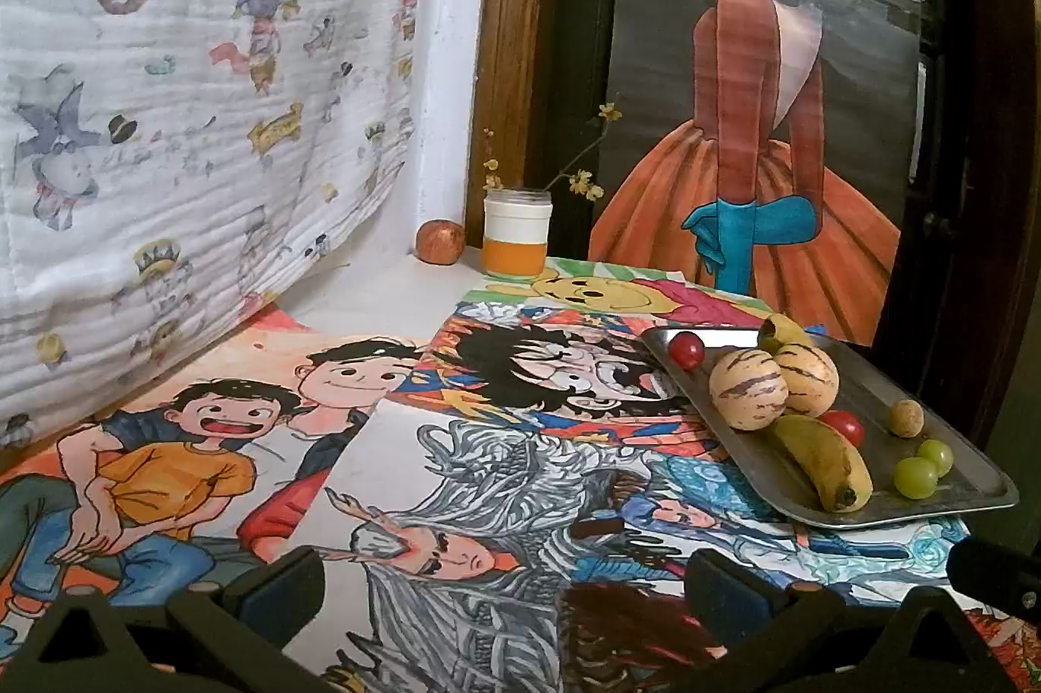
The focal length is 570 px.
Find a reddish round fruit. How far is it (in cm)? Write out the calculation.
Location: (440, 241)
Opposite edges: (415, 242), (464, 242)
Size in pixels = 464 - 415 = 49 px
Real size ≈ 6.4 cm
Distance = focal length · real size / size in pixels = 570 · 6.4 / 49 = 74.4 cm
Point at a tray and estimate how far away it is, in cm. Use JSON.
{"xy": [972, 479], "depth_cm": 27.5}
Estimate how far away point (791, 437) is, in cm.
29.9
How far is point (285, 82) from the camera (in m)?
0.316
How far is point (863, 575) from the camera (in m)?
0.213
